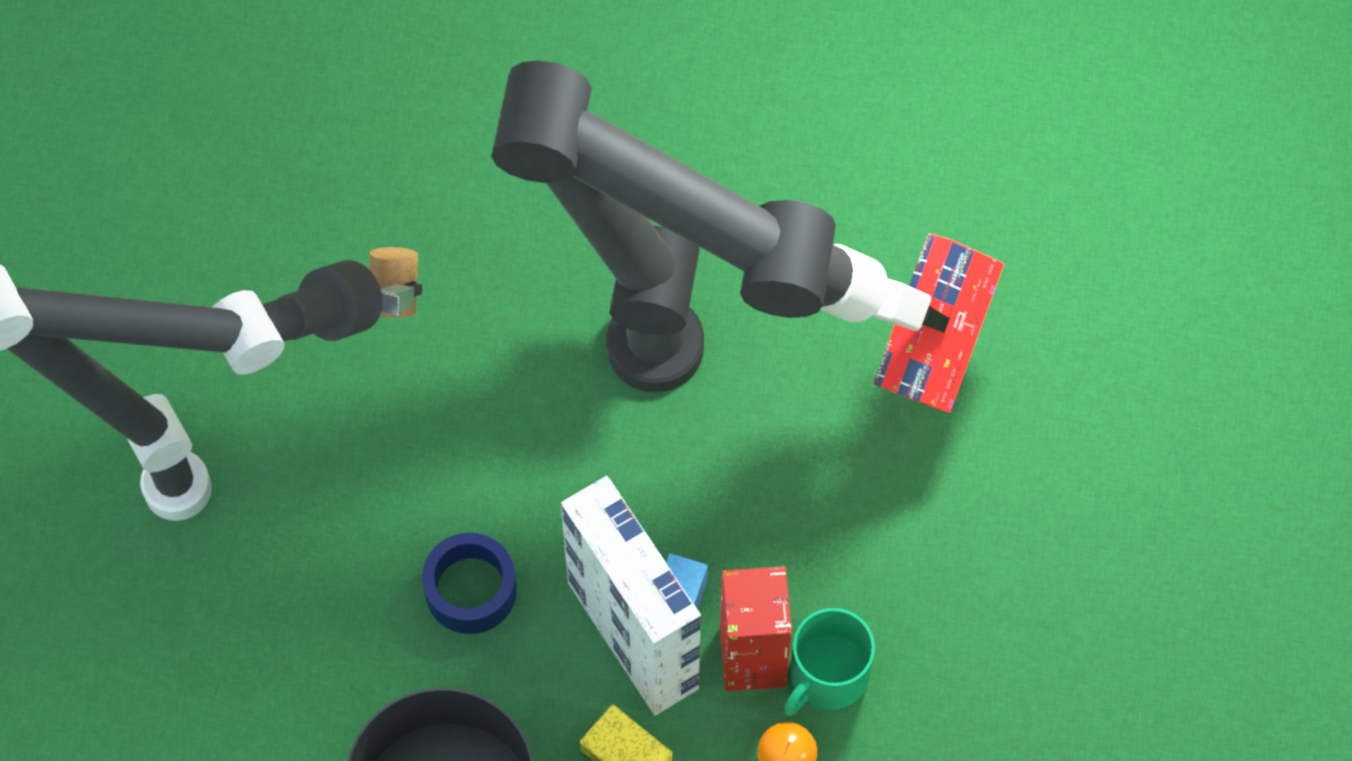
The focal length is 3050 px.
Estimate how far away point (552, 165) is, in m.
3.029
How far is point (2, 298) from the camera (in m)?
2.851
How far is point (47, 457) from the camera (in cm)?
346.0
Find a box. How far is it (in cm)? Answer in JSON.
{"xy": [632, 595], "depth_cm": 313.0}
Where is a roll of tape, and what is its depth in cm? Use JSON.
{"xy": [462, 551], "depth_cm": 338.9}
